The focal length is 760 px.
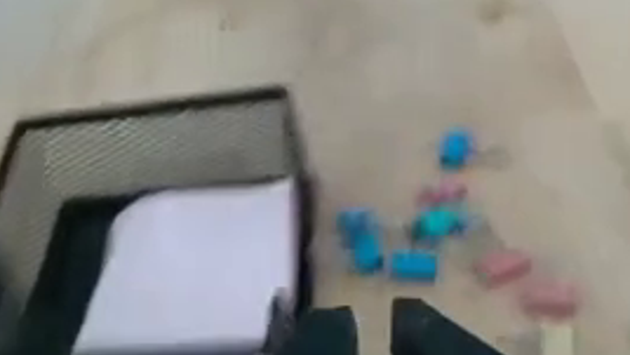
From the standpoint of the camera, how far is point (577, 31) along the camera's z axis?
33.9cm

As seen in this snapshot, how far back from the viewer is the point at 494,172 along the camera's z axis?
0.953 ft

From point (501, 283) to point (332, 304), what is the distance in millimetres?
57

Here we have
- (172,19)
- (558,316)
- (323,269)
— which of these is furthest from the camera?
(172,19)

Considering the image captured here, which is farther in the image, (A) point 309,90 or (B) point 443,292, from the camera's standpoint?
(A) point 309,90

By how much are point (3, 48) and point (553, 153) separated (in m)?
0.295

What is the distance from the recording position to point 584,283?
0.251 meters

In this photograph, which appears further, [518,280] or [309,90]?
[309,90]

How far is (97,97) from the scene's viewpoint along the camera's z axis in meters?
0.368

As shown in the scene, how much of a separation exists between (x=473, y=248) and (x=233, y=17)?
19.2cm

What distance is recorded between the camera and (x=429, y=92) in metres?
0.328

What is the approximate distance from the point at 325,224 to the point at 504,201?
6.6 cm

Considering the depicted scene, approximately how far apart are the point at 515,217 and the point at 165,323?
128mm

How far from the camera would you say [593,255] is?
25.8 centimetres

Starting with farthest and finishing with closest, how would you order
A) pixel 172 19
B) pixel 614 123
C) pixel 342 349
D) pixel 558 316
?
pixel 172 19 → pixel 614 123 → pixel 558 316 → pixel 342 349

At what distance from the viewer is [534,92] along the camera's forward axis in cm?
31.8

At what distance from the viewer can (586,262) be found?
0.840 feet

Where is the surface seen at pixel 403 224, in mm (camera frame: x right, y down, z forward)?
(32, 17, 280)

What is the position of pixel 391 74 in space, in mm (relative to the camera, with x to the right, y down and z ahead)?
(34, -46, 341)

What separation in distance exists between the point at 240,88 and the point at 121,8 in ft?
0.371

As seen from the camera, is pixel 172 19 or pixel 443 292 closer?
pixel 443 292

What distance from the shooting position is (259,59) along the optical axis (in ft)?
1.196

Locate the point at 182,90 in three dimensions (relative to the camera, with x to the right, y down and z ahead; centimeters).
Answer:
(-6.3, -4.1, 35.9)
